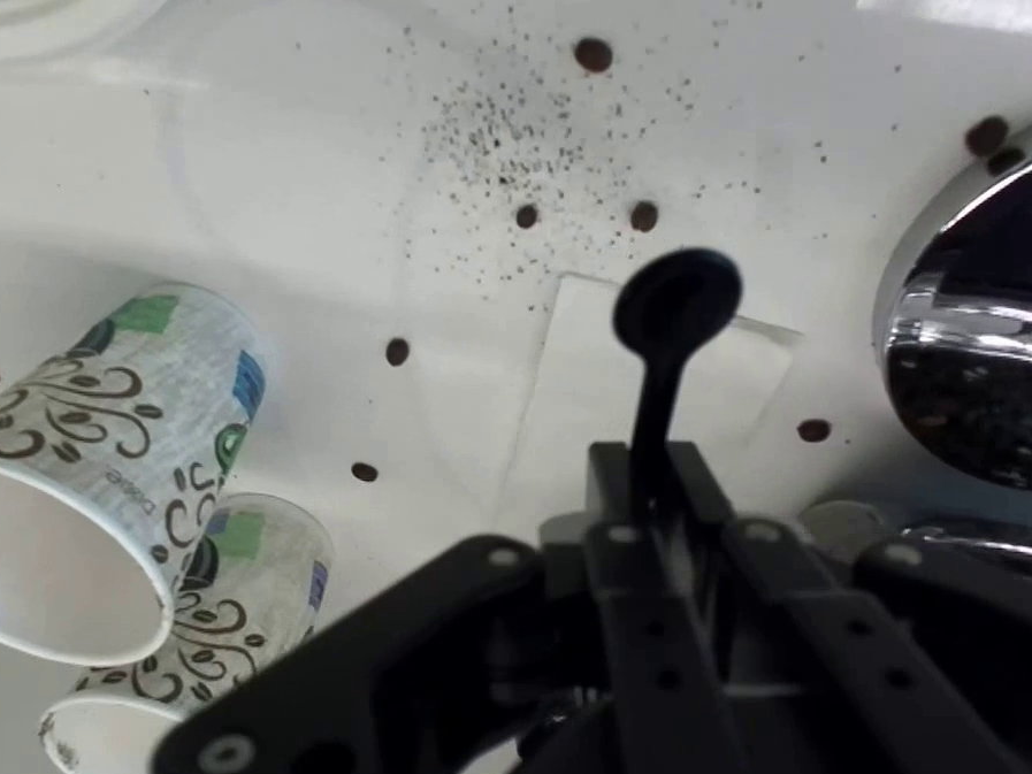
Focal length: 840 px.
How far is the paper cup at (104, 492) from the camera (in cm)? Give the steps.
Physical size ≈ 7.9 cm
Opposite edges: (27, 377), (174, 594)
Size in the image = sqrt((174 - 27)^2 + (594 - 377)^2) = 262 px
Depth = focal length * physical size / size in the image = 840 * 7.9 / 262 = 25.3 cm
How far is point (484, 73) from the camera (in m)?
0.241
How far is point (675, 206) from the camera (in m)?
0.255
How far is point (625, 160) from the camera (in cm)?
24.9
